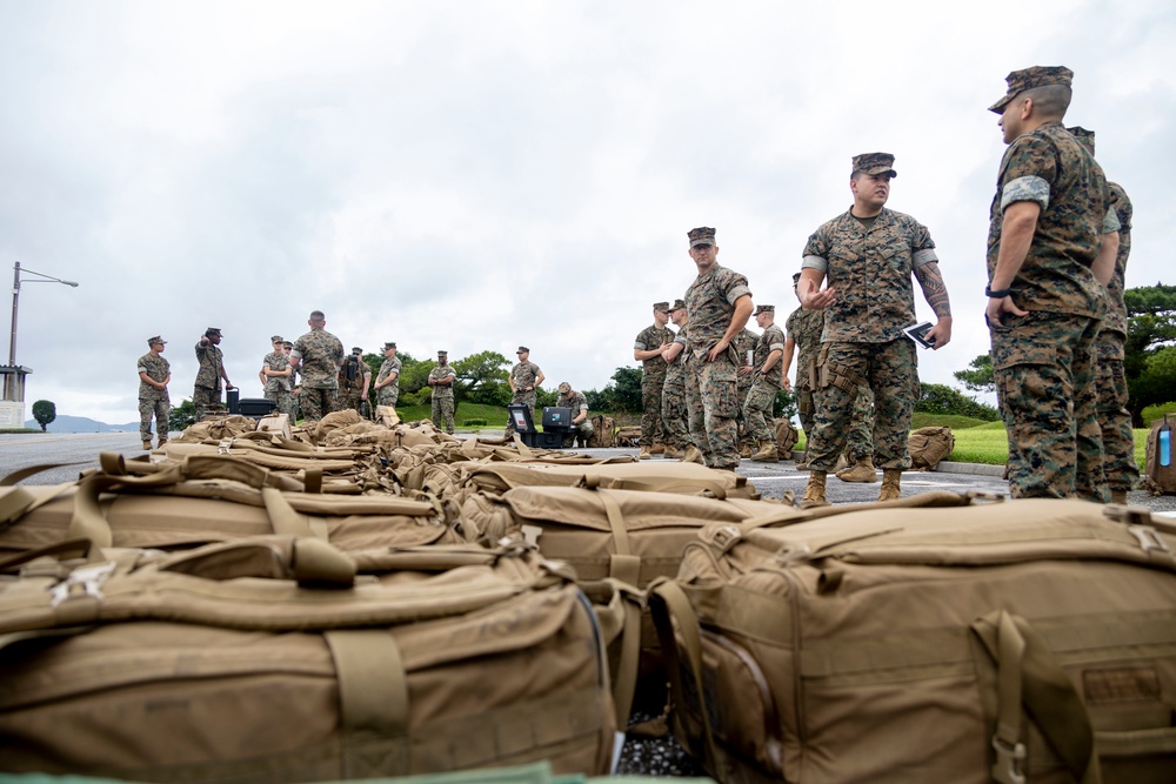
Q1. What's the camera depth reading for the camouflage patrol cap at pixel (x=1031, y=81) (metres)? Tell me briefly.
A1. Somewhere near 2.7 metres.

Q2. Pick the nearer of the camouflage trouser at pixel (x=1050, y=404) and the point at (x=901, y=247). Tell me briefly.
A2. The camouflage trouser at pixel (x=1050, y=404) is nearer the lens.

Q3. Say whether the point at (x=1029, y=88) is located less than 1 metre from the camera that shot this.
A3. No.

Q4. Given the point at (x=131, y=625) and the point at (x=900, y=319), return the one closer to the camera. Tell me briefly.
A4. The point at (x=131, y=625).

Q5. What's the length of the vector from the camouflage patrol cap at pixel (x=1031, y=81) to the camouflage trouser at pixel (x=1050, y=404) (metres)? Tell me briefly.
A5. Looks like 1.1 metres.

